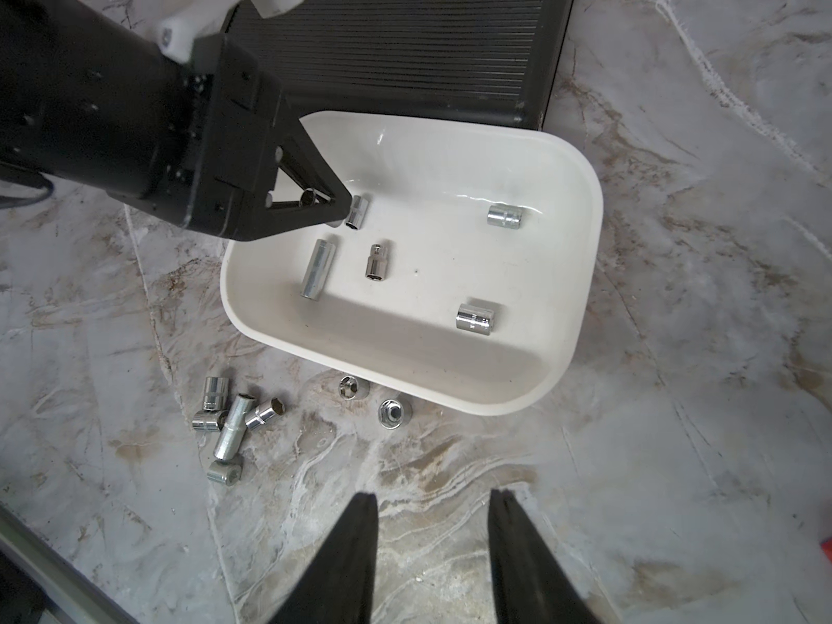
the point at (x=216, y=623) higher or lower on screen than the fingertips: lower
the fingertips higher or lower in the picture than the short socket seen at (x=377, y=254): lower
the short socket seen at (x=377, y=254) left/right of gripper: left
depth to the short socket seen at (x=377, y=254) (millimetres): 282
